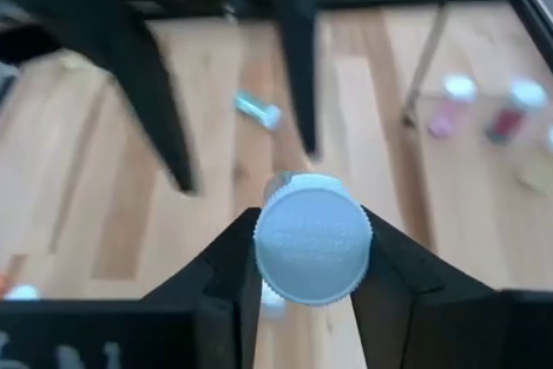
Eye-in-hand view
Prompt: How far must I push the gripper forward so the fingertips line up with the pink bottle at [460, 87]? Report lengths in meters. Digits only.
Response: 0.242

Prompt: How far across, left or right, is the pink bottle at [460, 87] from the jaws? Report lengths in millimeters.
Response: right: 162

